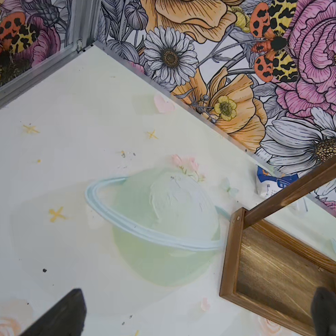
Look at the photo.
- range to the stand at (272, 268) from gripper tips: 40 centimeters
